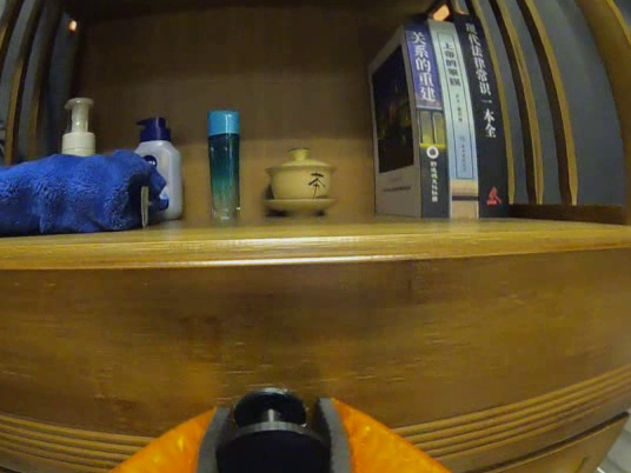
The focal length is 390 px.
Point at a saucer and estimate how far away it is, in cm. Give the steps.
Position in the image: (292, 205)
Edges: (267, 206), (331, 205)
Size in the image = sqrt((331 - 267)^2 + (206 - 205)^2) = 64 px
Physical size: about 7.5 cm
Depth = focal length * physical size / size in the image = 390 * 7.5 / 64 = 45.7 cm
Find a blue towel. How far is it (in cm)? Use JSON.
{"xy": [61, 193], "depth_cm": 22.2}
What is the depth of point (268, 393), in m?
0.150
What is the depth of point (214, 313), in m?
0.160
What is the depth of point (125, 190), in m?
0.239
